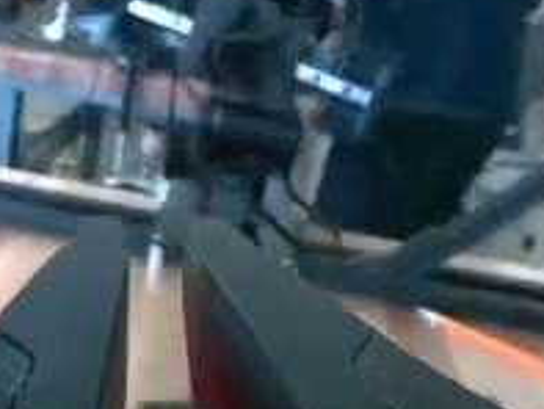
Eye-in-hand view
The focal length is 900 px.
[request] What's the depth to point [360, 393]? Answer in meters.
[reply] about 0.069 meters
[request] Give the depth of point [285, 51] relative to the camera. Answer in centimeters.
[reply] about 57.8 centimeters
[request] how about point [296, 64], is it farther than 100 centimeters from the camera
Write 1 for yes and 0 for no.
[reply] 0
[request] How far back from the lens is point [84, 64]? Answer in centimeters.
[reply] about 177.1 centimeters
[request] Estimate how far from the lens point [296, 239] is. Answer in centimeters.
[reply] about 83.9 centimeters
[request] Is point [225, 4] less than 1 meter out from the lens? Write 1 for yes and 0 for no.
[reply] 1
